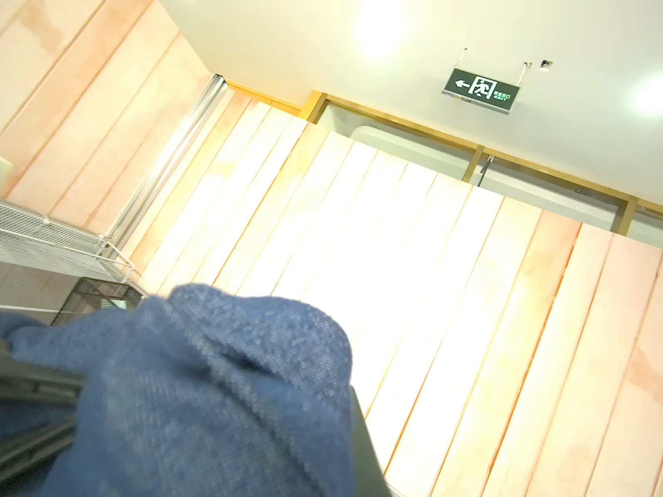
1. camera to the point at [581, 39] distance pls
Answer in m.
1.334 metres
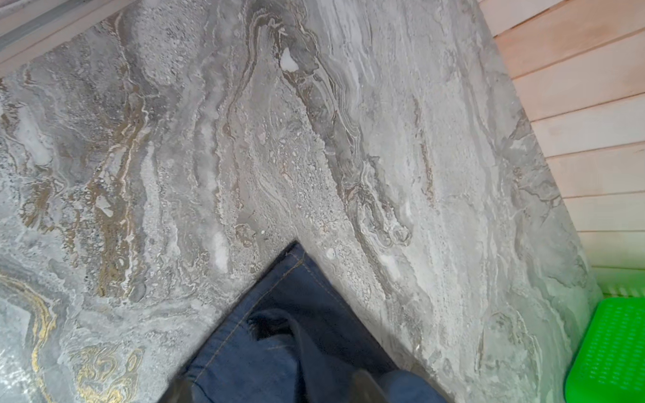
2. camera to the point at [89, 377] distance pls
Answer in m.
0.204 metres
